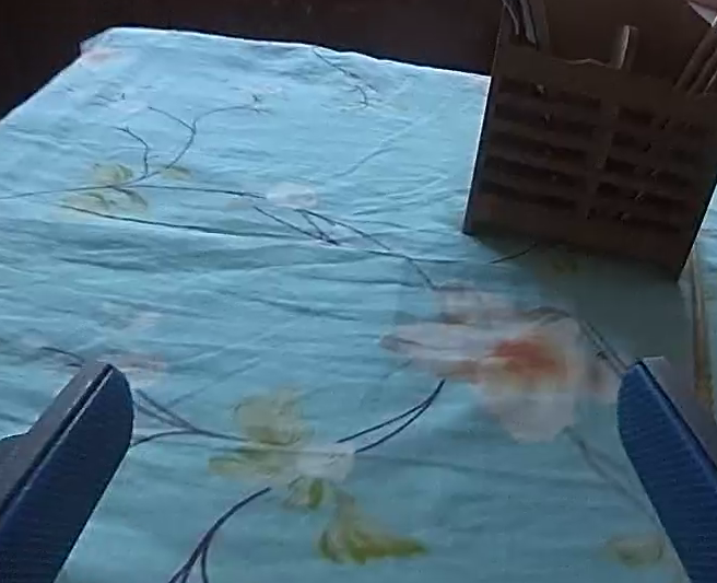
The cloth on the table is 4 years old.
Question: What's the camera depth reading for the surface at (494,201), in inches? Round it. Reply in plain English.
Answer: Estimated at 15 in.

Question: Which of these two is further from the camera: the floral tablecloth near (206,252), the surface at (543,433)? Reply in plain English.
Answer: The floral tablecloth near (206,252), by depth.

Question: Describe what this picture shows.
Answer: Two blue gripper fingers reach over a table covered with a light blue floral cloth, with a brown slatted holder standing at the top right.

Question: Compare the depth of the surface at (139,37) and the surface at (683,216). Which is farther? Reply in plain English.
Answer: The surface at (139,37), I'd say.

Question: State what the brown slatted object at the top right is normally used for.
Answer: Holding pens and small items

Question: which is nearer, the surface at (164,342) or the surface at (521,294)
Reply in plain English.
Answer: The closer one is the surface at (164,342).

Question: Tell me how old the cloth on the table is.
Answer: The cloth is 4 years old.

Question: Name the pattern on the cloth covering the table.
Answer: Flowers and thin branches

